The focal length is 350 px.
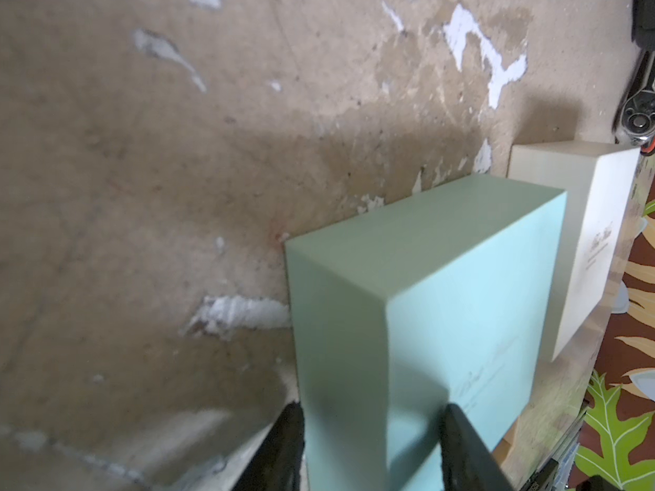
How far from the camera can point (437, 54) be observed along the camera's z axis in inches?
4.14

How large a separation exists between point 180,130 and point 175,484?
2.98 inches

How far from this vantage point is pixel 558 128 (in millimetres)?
183

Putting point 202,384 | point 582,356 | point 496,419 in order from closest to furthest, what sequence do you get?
point 202,384
point 496,419
point 582,356

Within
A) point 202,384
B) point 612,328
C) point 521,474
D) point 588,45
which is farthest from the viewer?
point 612,328

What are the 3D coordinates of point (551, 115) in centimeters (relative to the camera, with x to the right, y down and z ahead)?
(12.1, -6.5, 17.2)

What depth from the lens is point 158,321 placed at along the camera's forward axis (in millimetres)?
77

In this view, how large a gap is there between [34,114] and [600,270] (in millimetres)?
234

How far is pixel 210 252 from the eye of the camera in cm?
7.9

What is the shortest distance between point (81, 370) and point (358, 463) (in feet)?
0.199

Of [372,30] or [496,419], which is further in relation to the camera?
[496,419]

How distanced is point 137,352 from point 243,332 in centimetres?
2.2

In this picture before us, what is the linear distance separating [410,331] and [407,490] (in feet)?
0.146

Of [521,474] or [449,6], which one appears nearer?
[449,6]

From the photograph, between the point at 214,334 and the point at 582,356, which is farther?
the point at 582,356

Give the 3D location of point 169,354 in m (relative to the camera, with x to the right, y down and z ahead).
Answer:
(-0.032, 0.021, 0.080)

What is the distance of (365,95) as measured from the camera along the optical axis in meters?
0.092

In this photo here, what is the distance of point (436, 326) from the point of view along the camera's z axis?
0.250 feet

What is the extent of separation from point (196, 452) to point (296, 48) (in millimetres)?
91

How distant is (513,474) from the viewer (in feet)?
1.077

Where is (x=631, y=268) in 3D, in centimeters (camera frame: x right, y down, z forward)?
(52.1, 3.8, 54.1)

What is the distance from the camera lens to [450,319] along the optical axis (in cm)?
7.9

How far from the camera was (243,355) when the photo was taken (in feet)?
0.302
